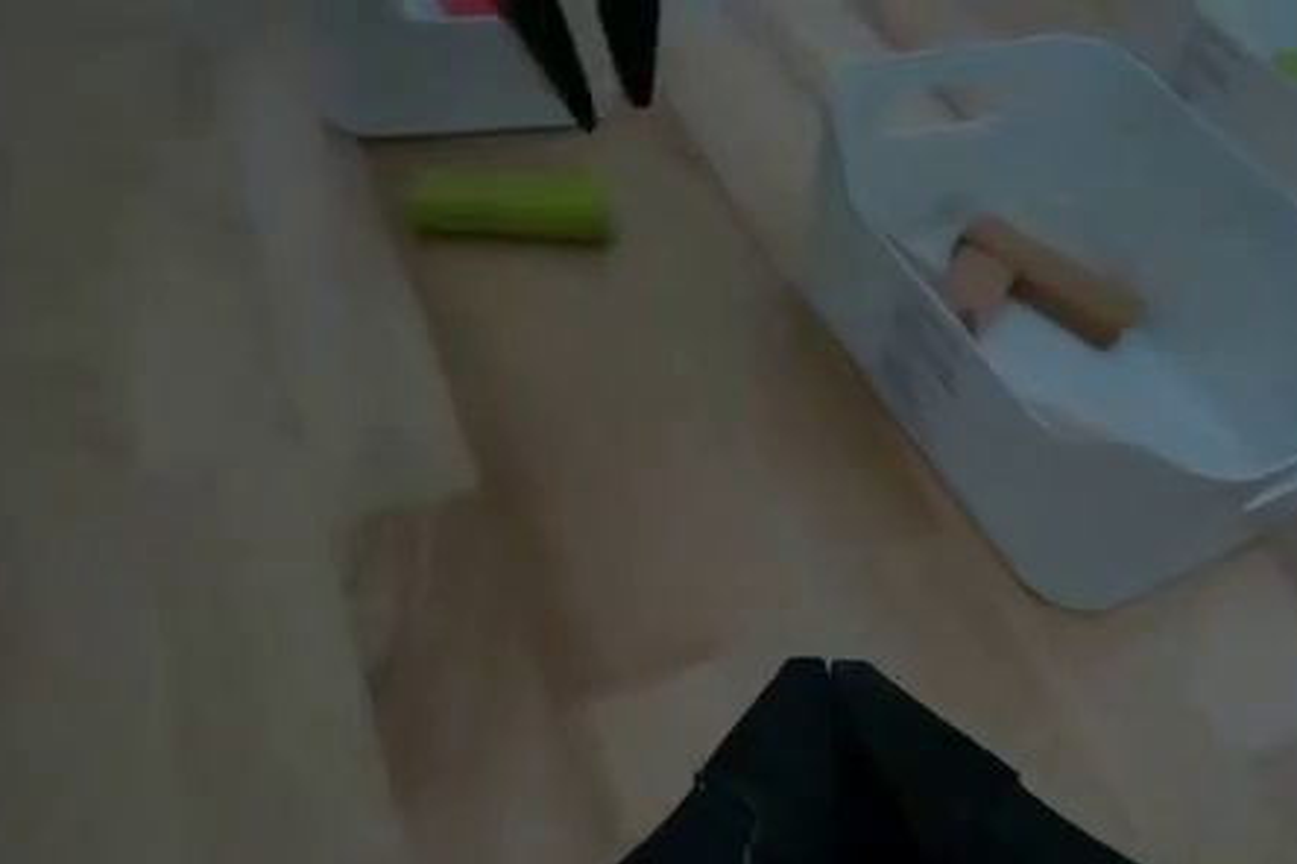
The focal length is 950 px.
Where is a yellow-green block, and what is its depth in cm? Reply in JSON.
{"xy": [469, 203], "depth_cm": 35.5}
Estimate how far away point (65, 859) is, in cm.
22.0
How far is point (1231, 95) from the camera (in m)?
0.454
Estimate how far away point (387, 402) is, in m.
0.312
